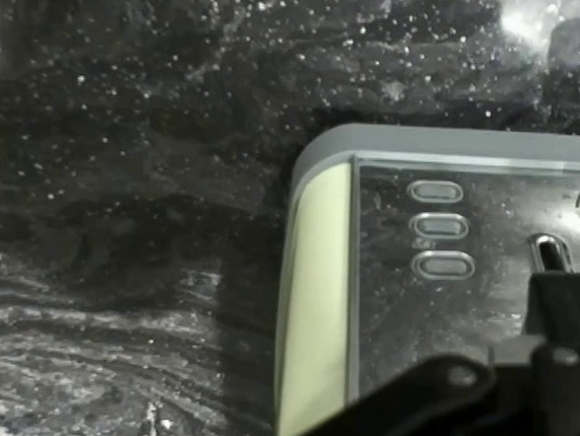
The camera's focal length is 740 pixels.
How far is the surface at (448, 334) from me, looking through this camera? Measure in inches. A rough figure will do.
7 inches
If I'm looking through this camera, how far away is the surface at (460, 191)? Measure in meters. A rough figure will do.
0.23 meters
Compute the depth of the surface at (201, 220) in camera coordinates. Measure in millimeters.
288 millimeters
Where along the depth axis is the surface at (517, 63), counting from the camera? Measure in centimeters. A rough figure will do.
24 centimeters
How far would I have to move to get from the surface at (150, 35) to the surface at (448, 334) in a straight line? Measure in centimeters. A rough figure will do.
13 centimeters
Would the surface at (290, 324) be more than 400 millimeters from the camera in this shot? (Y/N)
N
